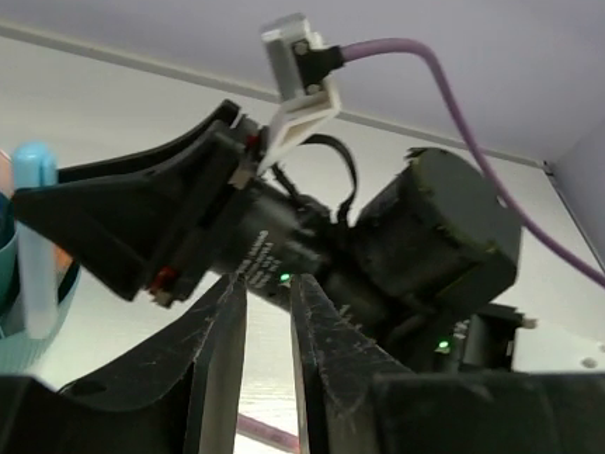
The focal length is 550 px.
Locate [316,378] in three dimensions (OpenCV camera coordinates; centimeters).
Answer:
(0.2, 2.2, 7.9)

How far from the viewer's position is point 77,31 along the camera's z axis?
65.5cm

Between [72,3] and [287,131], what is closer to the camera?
[287,131]

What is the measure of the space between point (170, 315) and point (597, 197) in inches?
31.94

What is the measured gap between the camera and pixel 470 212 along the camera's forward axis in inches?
9.70

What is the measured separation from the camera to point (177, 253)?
0.26 m

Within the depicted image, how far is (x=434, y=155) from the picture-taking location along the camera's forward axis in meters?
0.26

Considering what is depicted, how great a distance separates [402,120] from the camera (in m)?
0.88

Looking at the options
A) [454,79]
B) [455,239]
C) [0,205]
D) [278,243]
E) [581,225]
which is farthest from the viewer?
[581,225]

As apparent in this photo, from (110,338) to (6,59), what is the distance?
0.34m

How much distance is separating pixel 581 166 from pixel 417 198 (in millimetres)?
898

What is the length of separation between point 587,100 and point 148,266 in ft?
2.92

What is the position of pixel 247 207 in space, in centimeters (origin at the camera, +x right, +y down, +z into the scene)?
(-2.5, -0.9, 25.4)

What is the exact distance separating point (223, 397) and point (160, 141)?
532 millimetres

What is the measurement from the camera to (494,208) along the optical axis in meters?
0.26

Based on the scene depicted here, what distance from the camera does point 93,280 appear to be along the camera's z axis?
465mm

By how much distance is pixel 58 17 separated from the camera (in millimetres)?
636

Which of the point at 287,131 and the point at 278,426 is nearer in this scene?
the point at 287,131

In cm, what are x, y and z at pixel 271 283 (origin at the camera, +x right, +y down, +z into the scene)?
(-1.6, 2.8, 27.6)

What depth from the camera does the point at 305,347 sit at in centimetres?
9.3

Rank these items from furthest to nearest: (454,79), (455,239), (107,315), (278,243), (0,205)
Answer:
(454,79), (107,315), (0,205), (278,243), (455,239)

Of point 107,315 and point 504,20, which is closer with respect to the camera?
point 107,315

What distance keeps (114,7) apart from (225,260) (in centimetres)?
49.8
